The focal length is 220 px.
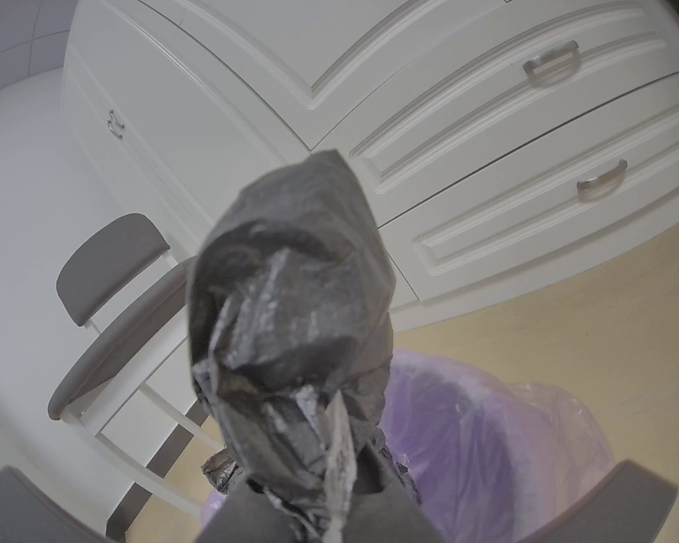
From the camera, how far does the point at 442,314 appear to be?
0.478 meters

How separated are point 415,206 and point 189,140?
0.528 meters

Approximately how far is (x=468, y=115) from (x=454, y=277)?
0.280m

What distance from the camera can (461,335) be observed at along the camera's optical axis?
416mm

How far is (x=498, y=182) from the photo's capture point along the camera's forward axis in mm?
305

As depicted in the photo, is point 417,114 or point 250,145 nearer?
point 417,114

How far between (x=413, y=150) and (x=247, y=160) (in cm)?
32.3

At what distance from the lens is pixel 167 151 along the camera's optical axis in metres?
0.462

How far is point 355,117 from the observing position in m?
0.323

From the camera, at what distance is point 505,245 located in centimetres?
35.1

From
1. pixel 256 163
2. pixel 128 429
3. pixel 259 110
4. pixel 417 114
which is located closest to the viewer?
pixel 417 114

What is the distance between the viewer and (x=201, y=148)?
1.419ft

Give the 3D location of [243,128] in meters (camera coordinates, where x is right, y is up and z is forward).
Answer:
(-0.183, 0.290, 0.383)

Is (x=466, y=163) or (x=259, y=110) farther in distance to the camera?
(x=259, y=110)

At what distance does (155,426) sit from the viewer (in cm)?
62.2

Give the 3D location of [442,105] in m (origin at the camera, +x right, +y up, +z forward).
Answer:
(0.153, 0.241, 0.274)

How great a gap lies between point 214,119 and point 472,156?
0.491m

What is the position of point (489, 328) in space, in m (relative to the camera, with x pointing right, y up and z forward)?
(0.289, -0.103, 0.381)

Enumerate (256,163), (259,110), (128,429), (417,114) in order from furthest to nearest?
(128,429) → (256,163) → (259,110) → (417,114)

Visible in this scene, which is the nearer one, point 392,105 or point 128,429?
point 392,105

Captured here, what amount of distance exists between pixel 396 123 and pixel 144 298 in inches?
18.29

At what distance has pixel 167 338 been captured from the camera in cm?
27.4

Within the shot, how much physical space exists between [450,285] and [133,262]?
839 mm
